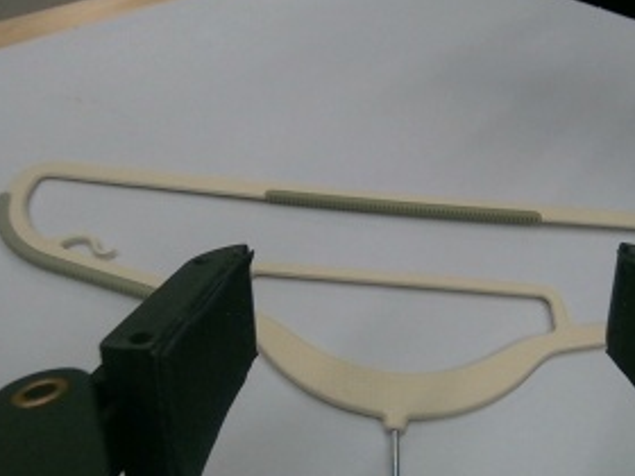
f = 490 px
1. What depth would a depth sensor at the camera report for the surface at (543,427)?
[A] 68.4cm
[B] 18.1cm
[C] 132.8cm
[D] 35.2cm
B
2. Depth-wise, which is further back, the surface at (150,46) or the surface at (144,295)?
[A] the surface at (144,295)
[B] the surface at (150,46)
B
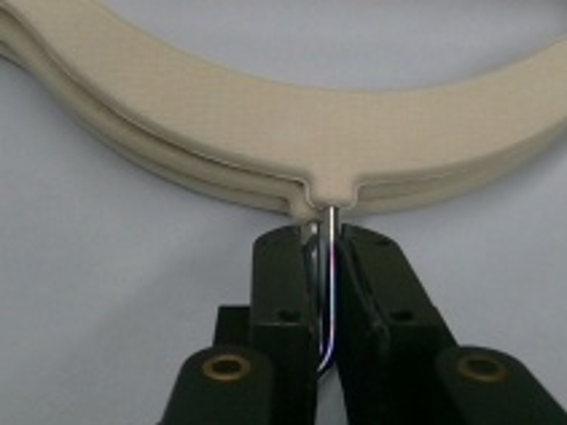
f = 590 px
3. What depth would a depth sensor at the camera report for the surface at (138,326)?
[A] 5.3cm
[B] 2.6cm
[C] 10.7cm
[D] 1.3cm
C
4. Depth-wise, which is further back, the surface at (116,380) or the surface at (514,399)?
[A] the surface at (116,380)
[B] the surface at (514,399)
A
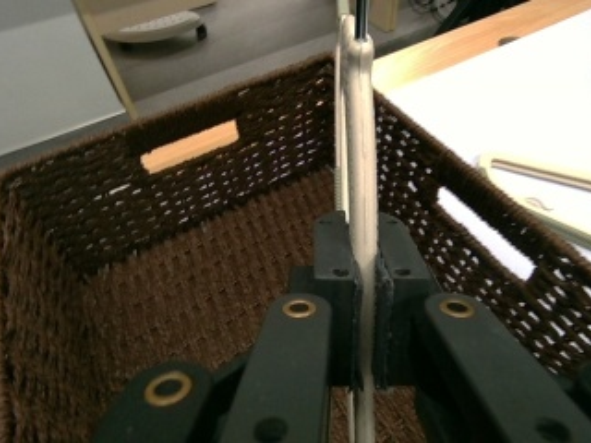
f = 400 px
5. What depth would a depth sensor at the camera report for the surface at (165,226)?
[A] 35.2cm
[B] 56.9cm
A
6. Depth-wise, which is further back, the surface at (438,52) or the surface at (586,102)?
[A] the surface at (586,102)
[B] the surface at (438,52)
B
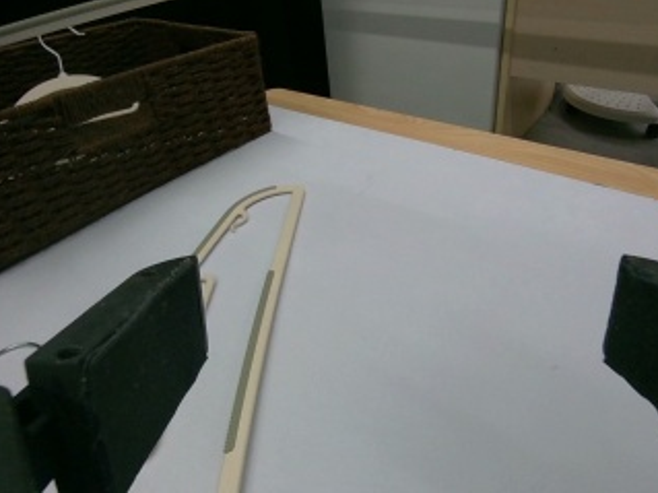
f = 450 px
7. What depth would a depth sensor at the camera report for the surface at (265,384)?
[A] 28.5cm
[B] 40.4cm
A
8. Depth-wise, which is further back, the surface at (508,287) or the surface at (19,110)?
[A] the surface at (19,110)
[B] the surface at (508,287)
A
